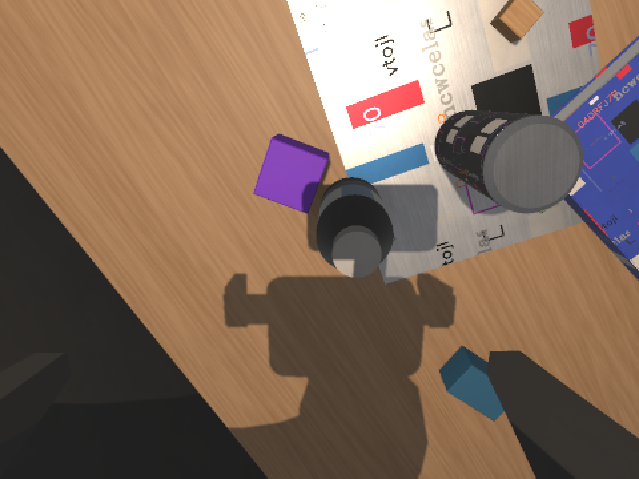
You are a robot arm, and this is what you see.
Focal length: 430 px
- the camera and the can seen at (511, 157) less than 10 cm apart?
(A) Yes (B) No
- B
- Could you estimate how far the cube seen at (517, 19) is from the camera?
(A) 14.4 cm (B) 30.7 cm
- B
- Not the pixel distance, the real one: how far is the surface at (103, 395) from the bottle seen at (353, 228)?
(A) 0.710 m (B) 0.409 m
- B
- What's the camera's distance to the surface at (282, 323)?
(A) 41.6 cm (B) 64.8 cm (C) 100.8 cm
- A
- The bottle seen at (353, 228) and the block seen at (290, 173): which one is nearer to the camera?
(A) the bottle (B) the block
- A
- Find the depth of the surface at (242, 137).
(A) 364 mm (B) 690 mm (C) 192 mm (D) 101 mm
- A
